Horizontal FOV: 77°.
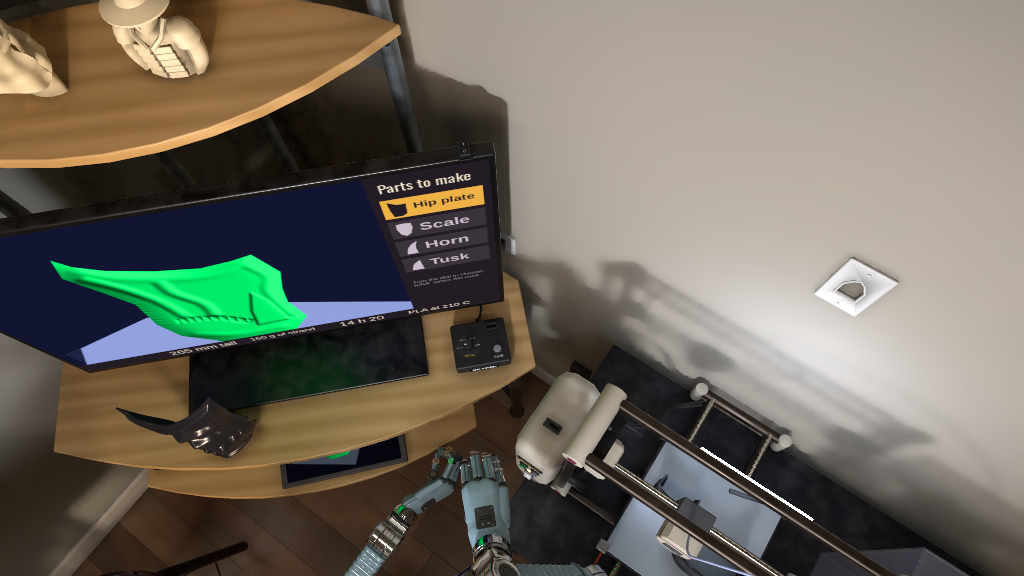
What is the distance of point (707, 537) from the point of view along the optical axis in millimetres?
1027

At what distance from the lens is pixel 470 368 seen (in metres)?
1.617

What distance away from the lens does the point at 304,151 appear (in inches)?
81.33

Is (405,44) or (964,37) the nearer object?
(964,37)

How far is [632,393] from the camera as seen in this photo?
1643mm

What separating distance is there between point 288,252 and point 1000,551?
1612 millimetres

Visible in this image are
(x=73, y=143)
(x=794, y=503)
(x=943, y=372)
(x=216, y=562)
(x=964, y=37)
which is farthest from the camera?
(x=216, y=562)

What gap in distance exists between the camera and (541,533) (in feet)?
4.969

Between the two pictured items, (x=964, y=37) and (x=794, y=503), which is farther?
(x=794, y=503)

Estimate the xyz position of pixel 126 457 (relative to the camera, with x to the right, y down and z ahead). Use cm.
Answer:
(-93.6, 41.1, 157.7)

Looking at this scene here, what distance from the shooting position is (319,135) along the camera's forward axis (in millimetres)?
1866

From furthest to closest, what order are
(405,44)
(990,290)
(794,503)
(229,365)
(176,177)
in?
(229,365) → (794,503) → (176,177) → (405,44) → (990,290)

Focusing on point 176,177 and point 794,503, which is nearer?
point 176,177

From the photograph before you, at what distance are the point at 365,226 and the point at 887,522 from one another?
1.359 m

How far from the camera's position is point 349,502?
2.337m

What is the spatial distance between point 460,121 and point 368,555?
3.322 feet

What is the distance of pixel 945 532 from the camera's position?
1482 mm

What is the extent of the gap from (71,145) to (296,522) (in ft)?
5.736

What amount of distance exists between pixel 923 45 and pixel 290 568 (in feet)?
7.658

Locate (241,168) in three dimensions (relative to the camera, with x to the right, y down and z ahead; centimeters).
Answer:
(-79.5, -35.1, 191.0)

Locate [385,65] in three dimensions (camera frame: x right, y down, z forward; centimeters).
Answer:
(-21.7, -38.1, 111.3)

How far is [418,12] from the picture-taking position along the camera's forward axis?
1098mm

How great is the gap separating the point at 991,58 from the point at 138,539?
2.683 m
